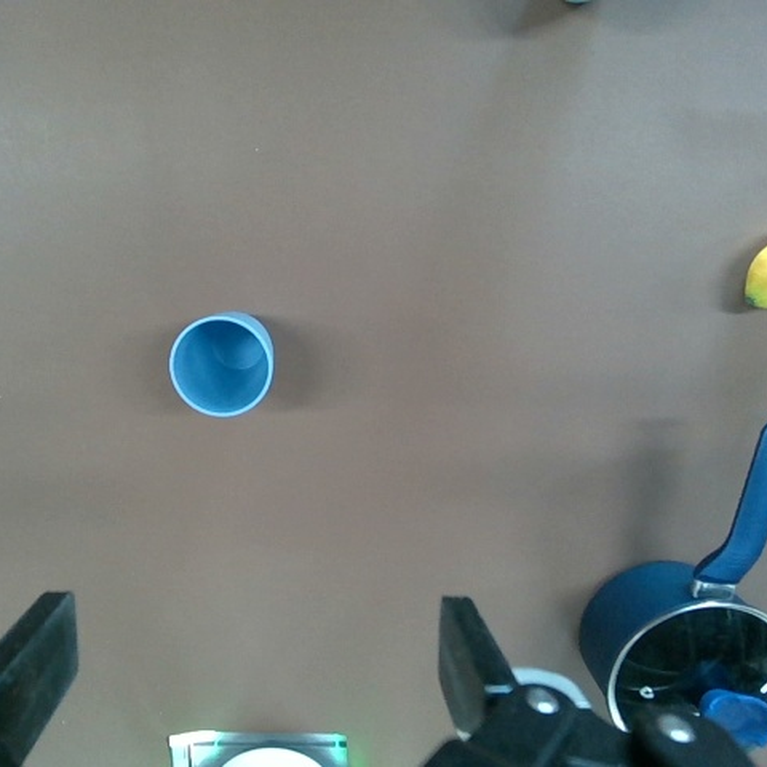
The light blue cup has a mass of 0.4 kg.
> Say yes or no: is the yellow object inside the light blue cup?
No
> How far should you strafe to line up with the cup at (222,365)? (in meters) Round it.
Left: 0.06 metres
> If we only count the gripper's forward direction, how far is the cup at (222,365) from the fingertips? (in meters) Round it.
About 0.42 metres
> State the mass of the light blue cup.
0.4 kg
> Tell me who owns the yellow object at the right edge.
The photo doesn't show who owns the yellow object.
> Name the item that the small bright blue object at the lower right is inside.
Saucepan
